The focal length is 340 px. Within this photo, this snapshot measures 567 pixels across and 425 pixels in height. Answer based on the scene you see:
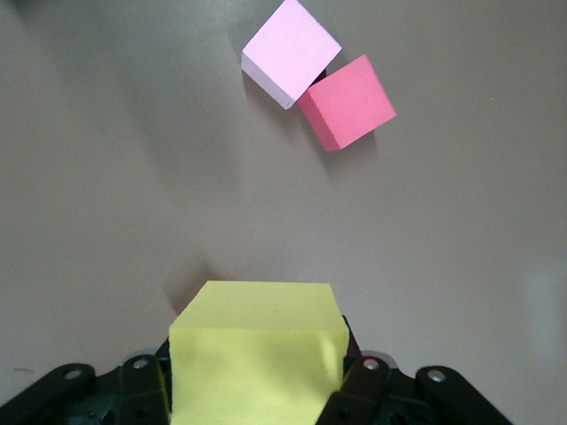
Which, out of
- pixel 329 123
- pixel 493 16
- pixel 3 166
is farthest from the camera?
pixel 493 16

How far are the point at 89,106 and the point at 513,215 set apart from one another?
0.474 metres

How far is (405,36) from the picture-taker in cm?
35.0

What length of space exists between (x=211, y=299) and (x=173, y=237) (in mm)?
234

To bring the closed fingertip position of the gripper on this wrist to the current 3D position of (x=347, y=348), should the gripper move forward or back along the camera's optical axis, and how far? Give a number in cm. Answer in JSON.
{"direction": "back", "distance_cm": 4.1}

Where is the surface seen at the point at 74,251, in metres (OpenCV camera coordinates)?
(-0.217, 0.036, 0.349)

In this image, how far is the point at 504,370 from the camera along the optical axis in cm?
43.6

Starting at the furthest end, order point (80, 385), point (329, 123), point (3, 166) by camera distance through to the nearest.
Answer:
point (3, 166)
point (329, 123)
point (80, 385)

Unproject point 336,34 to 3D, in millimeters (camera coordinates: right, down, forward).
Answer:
(50, -183, 342)

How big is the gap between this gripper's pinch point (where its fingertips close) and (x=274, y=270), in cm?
21.4

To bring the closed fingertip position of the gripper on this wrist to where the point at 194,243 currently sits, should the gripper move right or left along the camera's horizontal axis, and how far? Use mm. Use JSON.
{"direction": "left", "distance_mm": 87}

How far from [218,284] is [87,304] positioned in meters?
0.273

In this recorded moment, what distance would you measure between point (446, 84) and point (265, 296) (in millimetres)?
331

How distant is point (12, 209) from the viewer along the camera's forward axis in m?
0.335

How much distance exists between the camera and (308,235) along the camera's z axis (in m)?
0.376

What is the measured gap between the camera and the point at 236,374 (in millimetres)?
113

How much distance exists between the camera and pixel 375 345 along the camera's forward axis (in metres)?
0.409

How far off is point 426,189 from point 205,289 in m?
0.305

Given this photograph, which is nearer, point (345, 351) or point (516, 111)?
point (345, 351)

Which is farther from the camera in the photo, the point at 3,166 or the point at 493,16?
the point at 493,16

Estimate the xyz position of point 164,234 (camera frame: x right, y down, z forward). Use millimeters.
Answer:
(-127, 19, 357)

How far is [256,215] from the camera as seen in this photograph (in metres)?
0.365

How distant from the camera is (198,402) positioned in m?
0.114

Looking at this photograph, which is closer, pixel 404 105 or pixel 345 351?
pixel 345 351

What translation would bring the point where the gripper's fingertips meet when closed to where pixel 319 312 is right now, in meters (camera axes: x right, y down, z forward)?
(0.023, -0.025, -0.032)

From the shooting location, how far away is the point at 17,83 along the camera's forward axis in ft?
1.040

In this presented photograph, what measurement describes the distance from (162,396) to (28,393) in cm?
4.1
